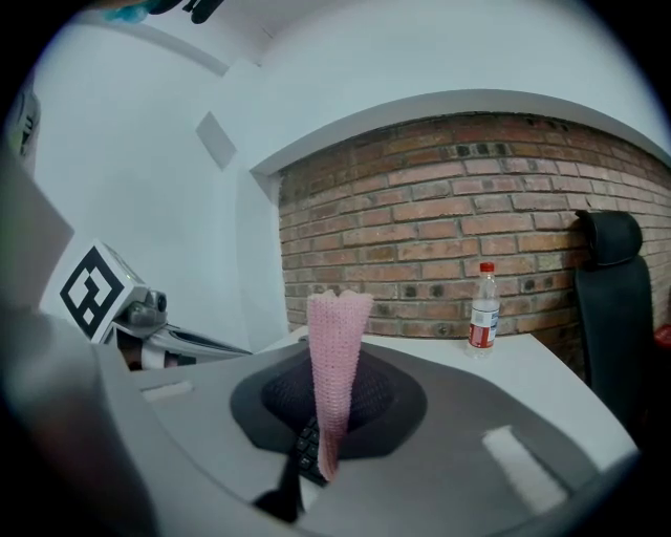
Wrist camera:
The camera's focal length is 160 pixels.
What distance separates the surface at 255,228 from the camera?
58.9 cm
distance from camera to the surface at 380,174?
46.8 cm
How far does the surface at 232,219 lie from the point of view of this shot?
51.9 cm
What distance separates the surface at 210,149 from the camera?
49.1 cm
Along the viewing direction, how far away is the surface at 372,255?
49.2 cm
